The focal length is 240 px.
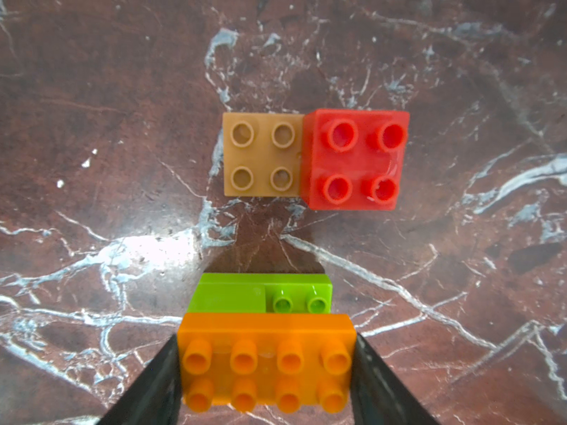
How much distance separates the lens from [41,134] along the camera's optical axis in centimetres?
9.3

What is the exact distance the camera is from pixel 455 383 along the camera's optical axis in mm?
159

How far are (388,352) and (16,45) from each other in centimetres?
22.3

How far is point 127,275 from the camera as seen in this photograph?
11.3 cm

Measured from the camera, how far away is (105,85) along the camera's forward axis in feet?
0.301

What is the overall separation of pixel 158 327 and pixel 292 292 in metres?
0.075

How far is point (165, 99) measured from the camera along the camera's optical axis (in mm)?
96

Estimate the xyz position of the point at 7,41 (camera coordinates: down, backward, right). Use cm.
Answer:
(-6.2, -8.3, -10.8)

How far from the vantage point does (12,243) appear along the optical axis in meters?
0.102

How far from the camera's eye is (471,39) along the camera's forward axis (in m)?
0.107

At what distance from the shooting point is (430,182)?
12.2cm

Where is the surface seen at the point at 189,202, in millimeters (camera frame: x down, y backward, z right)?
(-4, -108, -45)

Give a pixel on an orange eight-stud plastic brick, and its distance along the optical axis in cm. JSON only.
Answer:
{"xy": [265, 372], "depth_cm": 8.6}

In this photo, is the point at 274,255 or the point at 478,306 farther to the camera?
the point at 478,306

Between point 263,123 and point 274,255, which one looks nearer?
point 263,123

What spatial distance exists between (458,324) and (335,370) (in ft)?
0.337

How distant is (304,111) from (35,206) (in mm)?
128
